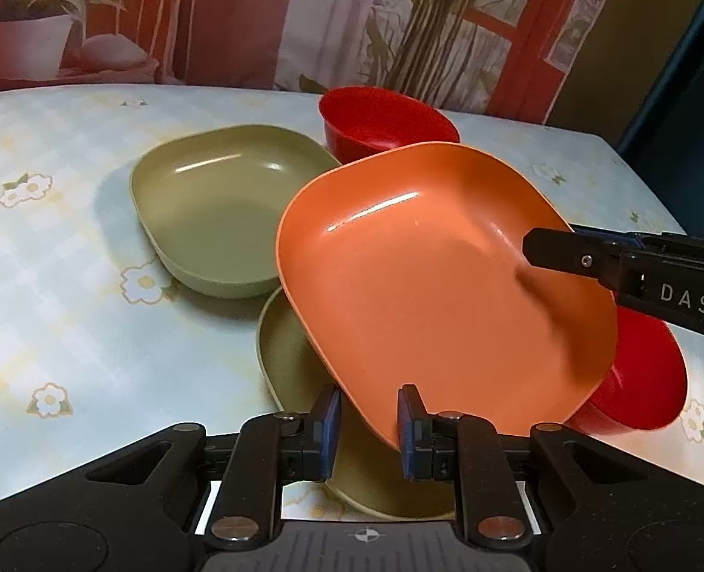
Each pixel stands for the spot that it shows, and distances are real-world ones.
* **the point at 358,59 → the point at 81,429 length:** 50.2 cm
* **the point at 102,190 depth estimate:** 29.6 cm
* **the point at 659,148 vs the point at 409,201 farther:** the point at 659,148
